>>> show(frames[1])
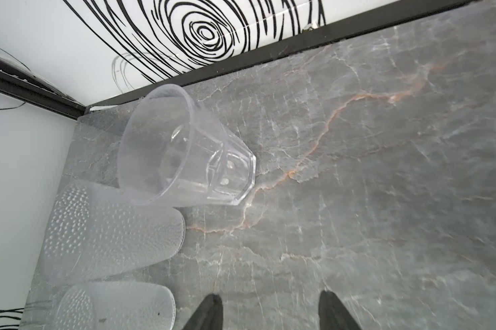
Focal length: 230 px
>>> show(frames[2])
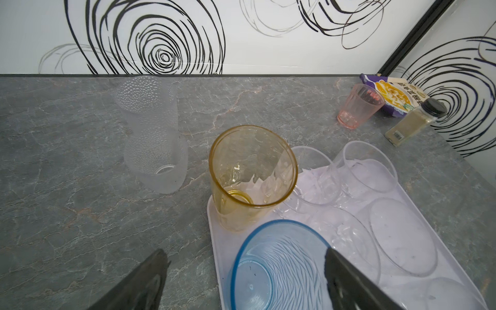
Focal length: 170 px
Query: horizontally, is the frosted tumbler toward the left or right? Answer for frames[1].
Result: Left.
